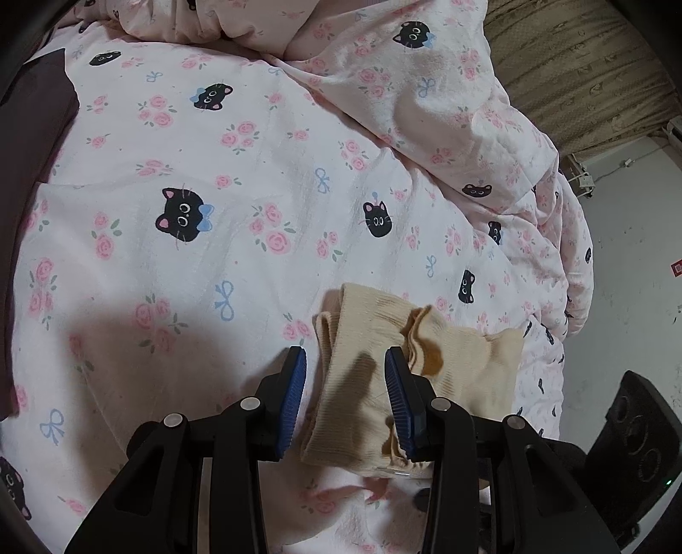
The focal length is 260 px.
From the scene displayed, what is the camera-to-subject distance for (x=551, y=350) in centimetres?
35.7

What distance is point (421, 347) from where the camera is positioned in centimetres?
17.2

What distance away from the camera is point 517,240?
284mm

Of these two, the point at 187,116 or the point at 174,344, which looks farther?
the point at 187,116

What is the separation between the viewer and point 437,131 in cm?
17.5

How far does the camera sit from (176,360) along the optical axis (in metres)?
0.092

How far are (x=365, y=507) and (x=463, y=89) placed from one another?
0.298m

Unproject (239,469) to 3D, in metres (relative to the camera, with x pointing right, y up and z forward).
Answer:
(-0.027, -0.048, 0.054)

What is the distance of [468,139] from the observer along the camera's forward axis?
0.171 metres

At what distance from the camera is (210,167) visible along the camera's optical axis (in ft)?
0.449

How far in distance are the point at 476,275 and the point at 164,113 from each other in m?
0.313

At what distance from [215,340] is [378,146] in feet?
0.628

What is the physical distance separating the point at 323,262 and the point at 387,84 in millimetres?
147

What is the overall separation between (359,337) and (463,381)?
10.9 centimetres

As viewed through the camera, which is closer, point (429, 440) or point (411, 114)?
point (429, 440)

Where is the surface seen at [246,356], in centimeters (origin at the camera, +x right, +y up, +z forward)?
(-4.4, -3.1, 11.4)

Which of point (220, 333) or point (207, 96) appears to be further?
point (207, 96)

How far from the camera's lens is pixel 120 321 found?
83 millimetres

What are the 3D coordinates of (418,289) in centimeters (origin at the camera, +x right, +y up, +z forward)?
(6.3, -0.1, 20.7)

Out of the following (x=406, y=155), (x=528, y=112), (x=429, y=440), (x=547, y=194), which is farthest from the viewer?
(x=528, y=112)

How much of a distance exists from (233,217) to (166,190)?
0.135 ft

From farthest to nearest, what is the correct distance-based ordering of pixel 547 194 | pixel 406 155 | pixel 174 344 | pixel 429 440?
pixel 547 194, pixel 406 155, pixel 174 344, pixel 429 440

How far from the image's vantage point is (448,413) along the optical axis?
7.7 centimetres
